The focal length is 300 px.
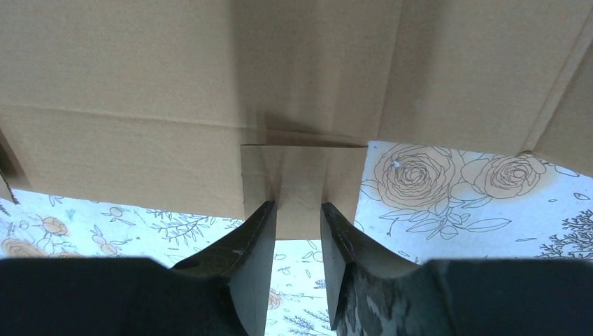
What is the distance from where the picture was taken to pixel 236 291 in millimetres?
63

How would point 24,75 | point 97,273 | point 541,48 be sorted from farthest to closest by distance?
point 24,75
point 541,48
point 97,273

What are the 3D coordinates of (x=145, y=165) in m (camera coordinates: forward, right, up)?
(0.162, -0.083, 0.003)

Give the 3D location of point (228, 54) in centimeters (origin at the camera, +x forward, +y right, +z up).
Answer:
(12.4, -2.9, 4.8)

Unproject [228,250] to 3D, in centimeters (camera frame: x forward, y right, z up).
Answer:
(8.6, -2.0, -2.2)

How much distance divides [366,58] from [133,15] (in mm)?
95

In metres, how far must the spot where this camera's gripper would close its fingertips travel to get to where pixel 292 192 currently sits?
0.009

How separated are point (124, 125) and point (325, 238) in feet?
0.37

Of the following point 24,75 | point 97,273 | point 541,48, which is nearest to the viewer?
point 97,273

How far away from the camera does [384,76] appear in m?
0.12

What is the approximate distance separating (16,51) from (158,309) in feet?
0.55

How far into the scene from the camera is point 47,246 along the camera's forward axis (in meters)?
0.22

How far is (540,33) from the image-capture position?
0.10 metres

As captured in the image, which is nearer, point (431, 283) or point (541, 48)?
point (431, 283)

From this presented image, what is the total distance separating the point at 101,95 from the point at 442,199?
0.569 feet

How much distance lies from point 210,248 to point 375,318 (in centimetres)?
5.2

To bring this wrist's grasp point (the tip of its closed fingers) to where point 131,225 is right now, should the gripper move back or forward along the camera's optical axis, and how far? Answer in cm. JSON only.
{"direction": "forward", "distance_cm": 4.6}

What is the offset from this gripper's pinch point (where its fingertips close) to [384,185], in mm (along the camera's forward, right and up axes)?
(1, 43, 11)

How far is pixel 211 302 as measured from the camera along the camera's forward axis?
49 mm

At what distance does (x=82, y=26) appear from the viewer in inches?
5.01

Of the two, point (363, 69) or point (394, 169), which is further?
point (394, 169)

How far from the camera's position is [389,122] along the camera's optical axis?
0.13 m

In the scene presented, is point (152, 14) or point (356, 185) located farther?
point (356, 185)

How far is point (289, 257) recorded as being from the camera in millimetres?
190

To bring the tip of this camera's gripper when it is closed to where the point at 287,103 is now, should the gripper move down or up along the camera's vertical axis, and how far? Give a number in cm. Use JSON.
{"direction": "up", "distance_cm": 4.8}

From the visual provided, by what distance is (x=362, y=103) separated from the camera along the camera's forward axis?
0.13 m

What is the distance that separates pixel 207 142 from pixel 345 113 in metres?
0.07
